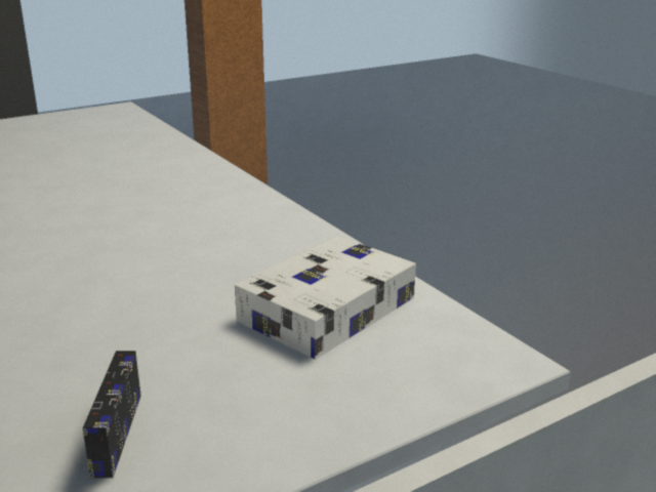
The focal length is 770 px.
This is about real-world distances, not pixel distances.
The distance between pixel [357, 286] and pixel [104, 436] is 41.7 cm.
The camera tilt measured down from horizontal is 25 deg.
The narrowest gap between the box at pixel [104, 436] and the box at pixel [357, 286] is 19.8 cm.
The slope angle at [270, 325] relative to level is 90 deg.
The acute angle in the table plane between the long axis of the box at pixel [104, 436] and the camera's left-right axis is 89 deg.
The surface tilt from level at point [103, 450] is 90 deg.
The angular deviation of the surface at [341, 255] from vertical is 90 deg.
